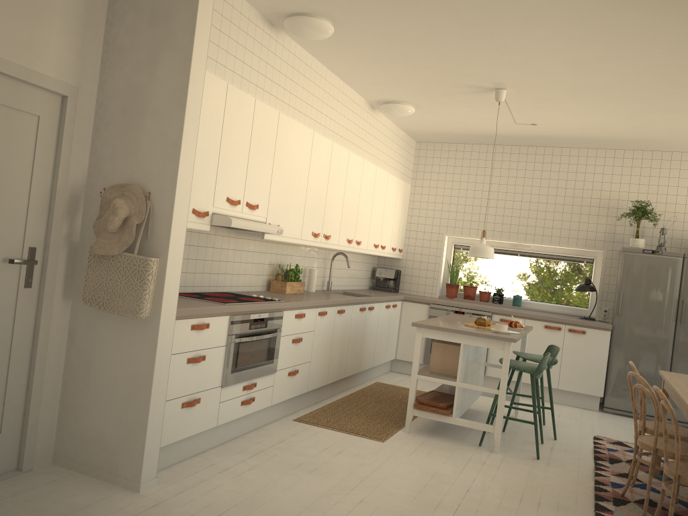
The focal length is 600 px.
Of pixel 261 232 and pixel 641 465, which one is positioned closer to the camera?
pixel 261 232

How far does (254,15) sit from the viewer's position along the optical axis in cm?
401

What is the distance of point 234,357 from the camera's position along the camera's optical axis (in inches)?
149

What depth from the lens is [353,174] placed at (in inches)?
232

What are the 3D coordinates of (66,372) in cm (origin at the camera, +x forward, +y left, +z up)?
(325, 152, -65)

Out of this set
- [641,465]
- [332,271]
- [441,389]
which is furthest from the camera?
[332,271]

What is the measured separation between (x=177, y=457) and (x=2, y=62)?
7.43 ft

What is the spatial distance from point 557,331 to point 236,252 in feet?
12.1

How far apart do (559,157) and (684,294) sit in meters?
2.06

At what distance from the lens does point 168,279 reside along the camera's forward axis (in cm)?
305

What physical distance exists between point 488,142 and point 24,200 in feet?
18.1

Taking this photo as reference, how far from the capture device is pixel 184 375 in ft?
11.0

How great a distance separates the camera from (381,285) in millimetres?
7689

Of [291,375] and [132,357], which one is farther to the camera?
[291,375]

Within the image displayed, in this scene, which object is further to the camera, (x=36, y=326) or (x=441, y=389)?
(x=441, y=389)

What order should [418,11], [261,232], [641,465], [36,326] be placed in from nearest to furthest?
[36,326] → [418,11] → [261,232] → [641,465]

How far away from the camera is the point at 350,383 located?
596 centimetres

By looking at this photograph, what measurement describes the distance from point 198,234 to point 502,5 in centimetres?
248

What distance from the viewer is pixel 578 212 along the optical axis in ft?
22.8

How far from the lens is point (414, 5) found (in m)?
3.67

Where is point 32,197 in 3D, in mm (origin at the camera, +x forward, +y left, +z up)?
(3001, 1569, 281)

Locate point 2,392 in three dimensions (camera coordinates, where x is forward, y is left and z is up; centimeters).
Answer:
(297, 170, -69)

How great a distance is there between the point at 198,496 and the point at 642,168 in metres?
5.92
